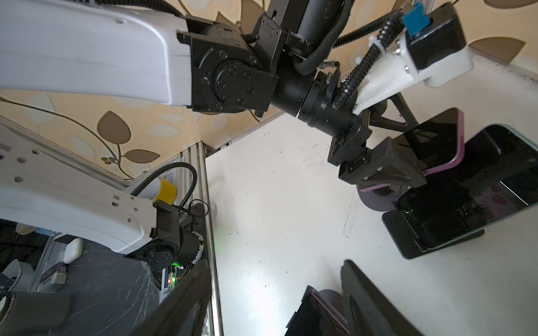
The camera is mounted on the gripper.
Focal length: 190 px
### Which direction and how far sideways to align the fingertips with the phone stand near <375, 204>?
[1] 0.179m to the right [2] 0.179m to the left
[1] 0.179m to the right

### On which side, left or right, of the fingers is the black holder near <407, 241>?
[1] right [2] left
[1] right

### Suppose you drive the end effector forward by 0.09m. Would you still come up short of the black holder near <407, 241>?
[1] No [2] Yes
[2] Yes

